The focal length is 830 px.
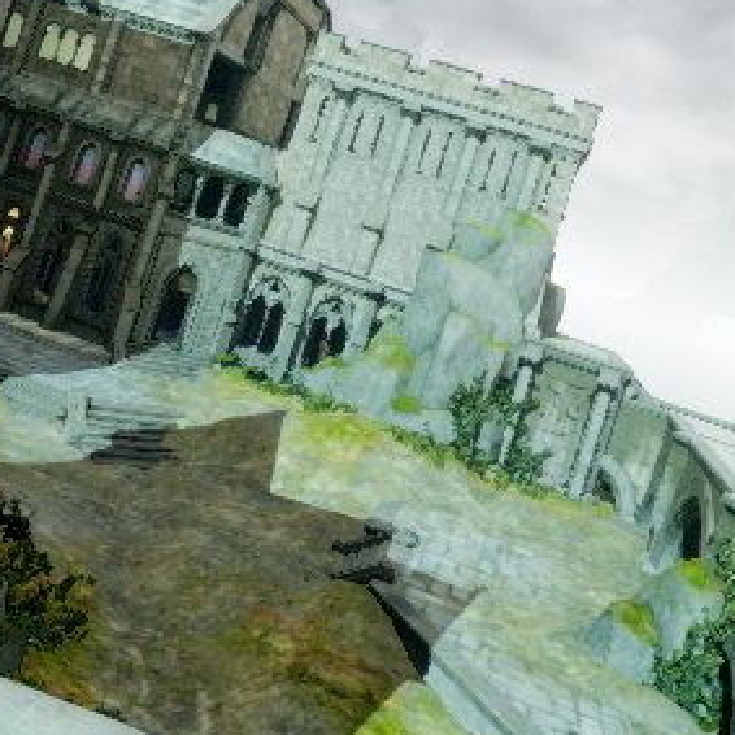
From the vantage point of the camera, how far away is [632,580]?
30.0 metres

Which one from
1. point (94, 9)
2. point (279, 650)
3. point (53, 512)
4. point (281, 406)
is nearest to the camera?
point (279, 650)

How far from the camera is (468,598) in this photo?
2439 cm

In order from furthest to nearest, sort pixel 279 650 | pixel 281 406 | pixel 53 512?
pixel 281 406 → pixel 53 512 → pixel 279 650

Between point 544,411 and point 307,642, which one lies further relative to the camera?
point 544,411

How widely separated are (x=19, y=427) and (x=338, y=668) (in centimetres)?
1411

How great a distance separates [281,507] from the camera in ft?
94.7

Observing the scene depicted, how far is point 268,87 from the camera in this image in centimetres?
4421

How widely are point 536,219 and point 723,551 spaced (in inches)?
739

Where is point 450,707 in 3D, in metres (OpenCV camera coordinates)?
(1.97, 7.33, 20.36)

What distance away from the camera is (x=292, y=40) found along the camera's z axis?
45550mm

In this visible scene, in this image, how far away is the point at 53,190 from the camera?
37.9m

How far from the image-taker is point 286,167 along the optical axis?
129ft

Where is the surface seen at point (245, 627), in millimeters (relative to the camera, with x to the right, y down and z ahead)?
(-2815, 5905, 21740)

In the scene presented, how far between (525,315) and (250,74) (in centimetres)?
1857

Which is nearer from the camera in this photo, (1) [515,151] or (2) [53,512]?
(2) [53,512]

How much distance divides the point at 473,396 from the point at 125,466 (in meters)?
14.3

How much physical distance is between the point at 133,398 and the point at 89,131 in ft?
43.0

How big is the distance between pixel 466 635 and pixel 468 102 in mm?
23832

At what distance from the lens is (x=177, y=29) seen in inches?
1446

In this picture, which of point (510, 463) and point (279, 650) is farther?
point (510, 463)

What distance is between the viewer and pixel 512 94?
36397mm

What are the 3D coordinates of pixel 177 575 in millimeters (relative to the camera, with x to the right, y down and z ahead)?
(-4863, 5120, 23683)
